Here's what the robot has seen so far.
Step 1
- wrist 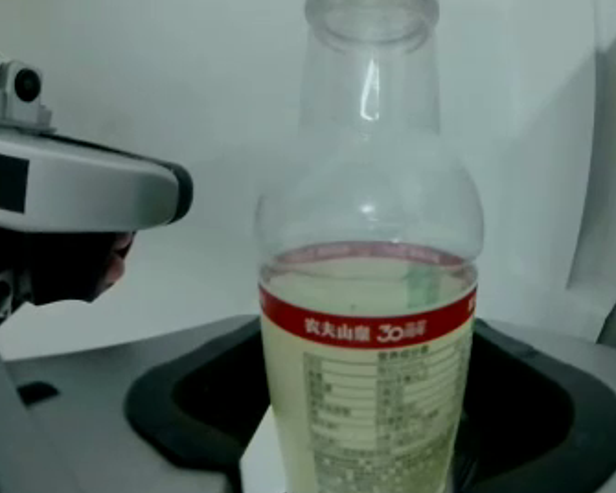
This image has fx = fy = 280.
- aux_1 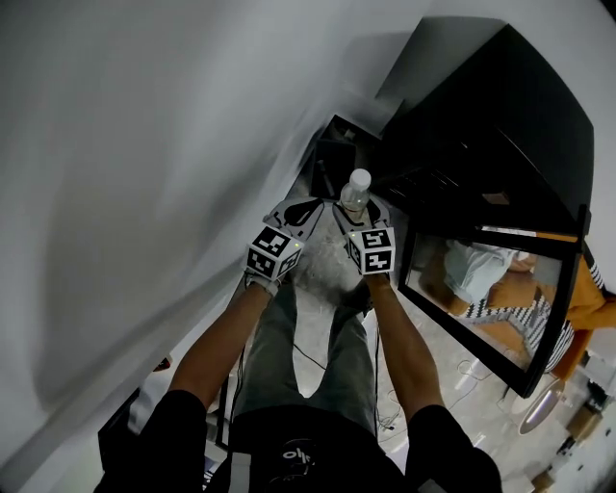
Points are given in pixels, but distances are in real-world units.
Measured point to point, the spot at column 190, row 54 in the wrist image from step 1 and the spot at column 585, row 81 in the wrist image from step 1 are 53 cm apart.
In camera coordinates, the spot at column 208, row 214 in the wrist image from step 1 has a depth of 29 cm.
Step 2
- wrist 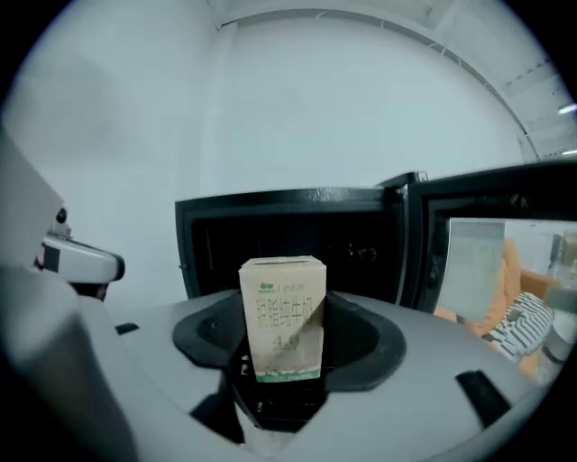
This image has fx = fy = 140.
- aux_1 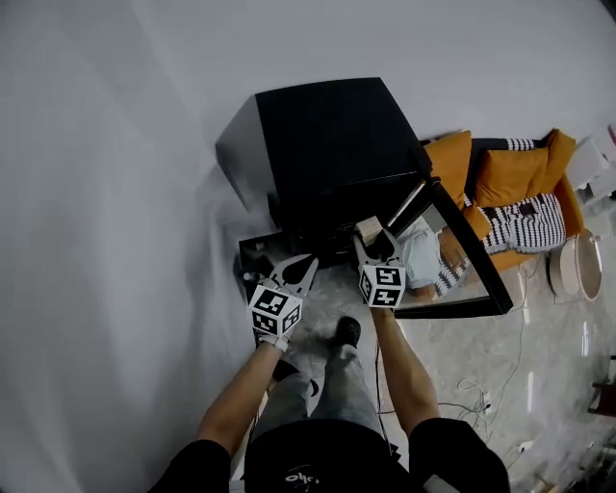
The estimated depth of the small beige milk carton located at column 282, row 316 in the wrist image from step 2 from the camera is 8 cm.
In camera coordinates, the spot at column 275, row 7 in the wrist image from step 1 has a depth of 22 cm.
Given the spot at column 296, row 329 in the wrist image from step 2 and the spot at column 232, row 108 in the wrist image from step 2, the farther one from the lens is the spot at column 232, row 108 in the wrist image from step 2.
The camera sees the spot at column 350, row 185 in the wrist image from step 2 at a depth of 49 cm.
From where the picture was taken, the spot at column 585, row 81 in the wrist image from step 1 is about 23 cm away.
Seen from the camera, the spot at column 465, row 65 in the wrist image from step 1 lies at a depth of 31 cm.
